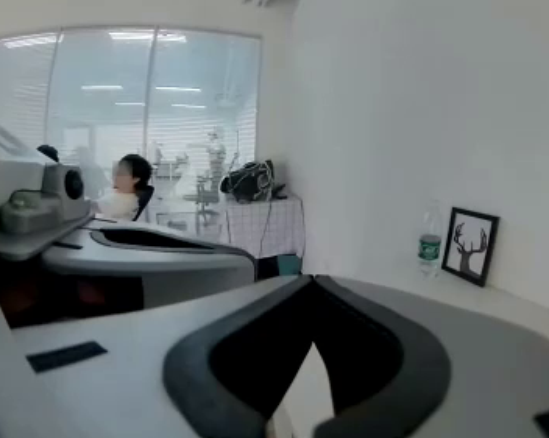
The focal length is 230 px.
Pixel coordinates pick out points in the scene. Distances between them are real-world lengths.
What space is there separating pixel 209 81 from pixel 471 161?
2294 mm

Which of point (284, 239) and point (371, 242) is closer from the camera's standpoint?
point (371, 242)

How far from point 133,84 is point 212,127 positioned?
894 millimetres

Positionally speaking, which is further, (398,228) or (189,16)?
(189,16)

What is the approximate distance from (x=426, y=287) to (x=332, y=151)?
3.149 feet

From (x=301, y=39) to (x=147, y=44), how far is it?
5.017 feet

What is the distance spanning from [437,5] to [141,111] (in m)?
2.419

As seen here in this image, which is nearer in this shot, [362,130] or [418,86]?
[418,86]

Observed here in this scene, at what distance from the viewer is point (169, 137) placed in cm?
213.3

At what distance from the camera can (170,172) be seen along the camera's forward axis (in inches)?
87.30

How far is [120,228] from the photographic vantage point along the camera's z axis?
0.138m

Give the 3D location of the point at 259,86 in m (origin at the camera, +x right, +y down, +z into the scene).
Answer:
(-0.185, -1.292, 2.105)

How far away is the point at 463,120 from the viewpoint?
1.647 ft

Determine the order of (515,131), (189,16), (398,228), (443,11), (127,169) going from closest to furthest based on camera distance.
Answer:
1. (515,131)
2. (443,11)
3. (398,228)
4. (127,169)
5. (189,16)

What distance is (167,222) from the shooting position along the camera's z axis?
2.327 m

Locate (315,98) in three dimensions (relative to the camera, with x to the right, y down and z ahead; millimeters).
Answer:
(271, -830, 1475)

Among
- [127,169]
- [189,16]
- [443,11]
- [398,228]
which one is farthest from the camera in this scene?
[189,16]

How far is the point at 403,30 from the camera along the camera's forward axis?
0.631 metres

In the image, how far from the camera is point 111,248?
0.102 m

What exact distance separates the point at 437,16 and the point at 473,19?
0.155 m

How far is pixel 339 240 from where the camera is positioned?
134.2 centimetres

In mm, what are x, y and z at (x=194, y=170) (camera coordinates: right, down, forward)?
(-790, -447, 2263)

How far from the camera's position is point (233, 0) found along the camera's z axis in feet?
5.911
